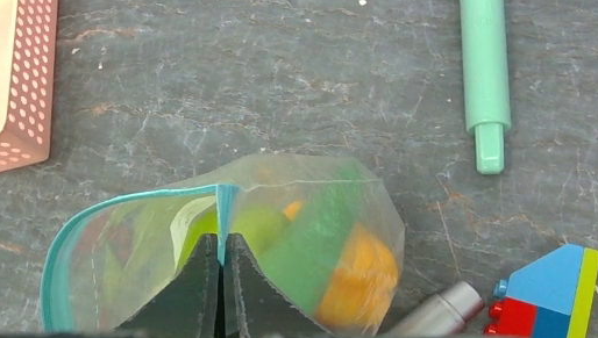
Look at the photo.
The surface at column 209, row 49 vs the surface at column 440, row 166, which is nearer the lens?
The surface at column 440, row 166.
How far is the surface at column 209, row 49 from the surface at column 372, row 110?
About 0.185 m.
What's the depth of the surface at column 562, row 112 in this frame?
About 0.433 m.
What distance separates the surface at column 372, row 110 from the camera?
About 0.462 m.
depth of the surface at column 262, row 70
About 0.500 m.
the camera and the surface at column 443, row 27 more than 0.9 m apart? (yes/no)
No.
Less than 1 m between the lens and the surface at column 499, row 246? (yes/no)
Yes.
